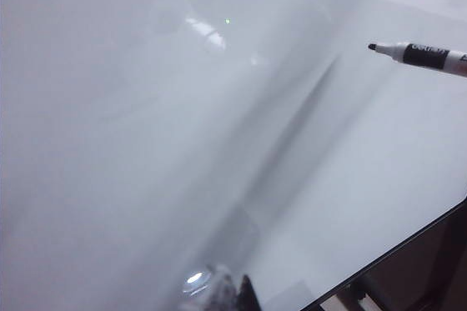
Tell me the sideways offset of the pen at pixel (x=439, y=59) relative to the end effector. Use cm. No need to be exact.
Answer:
Right by 12 cm
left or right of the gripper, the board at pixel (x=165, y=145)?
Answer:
Left
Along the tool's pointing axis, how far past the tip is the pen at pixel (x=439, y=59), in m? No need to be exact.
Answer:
0.18 m
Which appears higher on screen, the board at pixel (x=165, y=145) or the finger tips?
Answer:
The board at pixel (x=165, y=145)
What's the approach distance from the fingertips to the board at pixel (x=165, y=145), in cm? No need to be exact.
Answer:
16 cm
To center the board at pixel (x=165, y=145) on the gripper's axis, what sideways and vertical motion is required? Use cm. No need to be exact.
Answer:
Left by 7 cm; down by 5 cm
